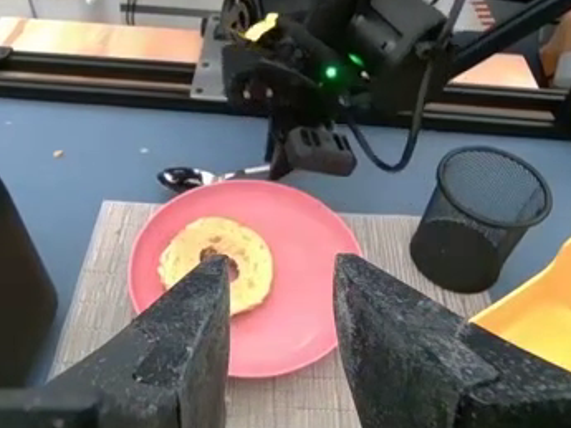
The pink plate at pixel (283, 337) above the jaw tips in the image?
No
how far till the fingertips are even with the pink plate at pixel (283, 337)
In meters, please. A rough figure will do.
Around 0.27 m
